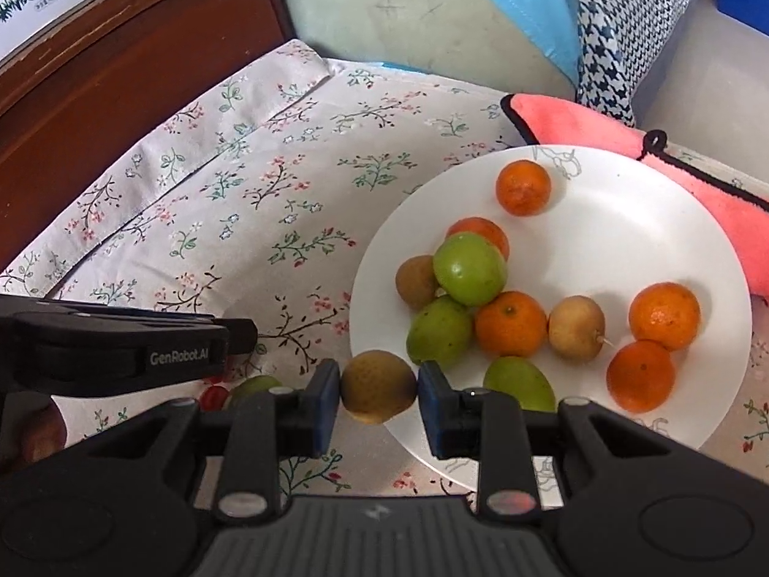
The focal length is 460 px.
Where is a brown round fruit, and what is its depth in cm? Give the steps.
Position in the image: (377, 381)
Edges: (359, 354), (393, 416)
Span in the image = √((393 − 359)² + (416 − 354)²) = 71 px
True span ≈ 2.2 cm
Distance from the camera = focal length × true span ÷ span in the image = 460 × 2.2 ÷ 71 = 14.3 cm
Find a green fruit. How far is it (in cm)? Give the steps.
Position in the image: (469, 264)
Edges: (443, 242), (496, 295)
Span in the image = √((496 − 443)² + (295 − 242)²) = 75 px
True span ≈ 3.2 cm
Distance from the camera = focal length × true span ÷ span in the image = 460 × 3.2 ÷ 75 = 19.6 cm
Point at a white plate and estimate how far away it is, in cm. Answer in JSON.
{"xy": [619, 229], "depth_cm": 22.3}
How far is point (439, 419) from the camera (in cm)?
10.0
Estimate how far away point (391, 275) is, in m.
0.240
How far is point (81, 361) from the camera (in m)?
0.102
